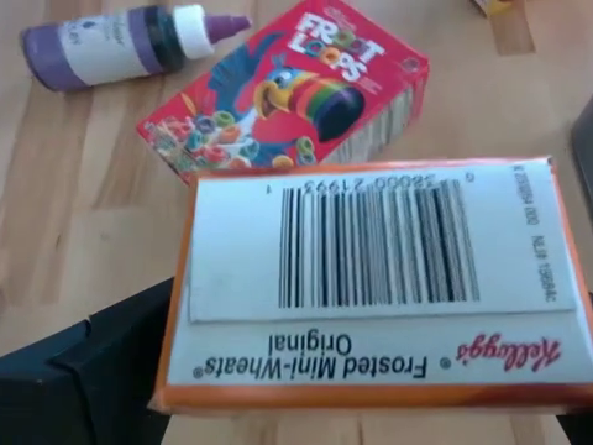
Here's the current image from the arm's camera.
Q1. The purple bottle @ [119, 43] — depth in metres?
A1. 0.218m

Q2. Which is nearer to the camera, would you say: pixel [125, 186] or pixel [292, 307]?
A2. pixel [292, 307]

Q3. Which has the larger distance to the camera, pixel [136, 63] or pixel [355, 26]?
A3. pixel [136, 63]

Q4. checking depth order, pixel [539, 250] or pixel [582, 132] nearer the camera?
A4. pixel [539, 250]

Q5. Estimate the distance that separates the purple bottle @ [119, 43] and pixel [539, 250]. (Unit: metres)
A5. 0.227m

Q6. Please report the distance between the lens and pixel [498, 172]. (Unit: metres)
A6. 0.067m

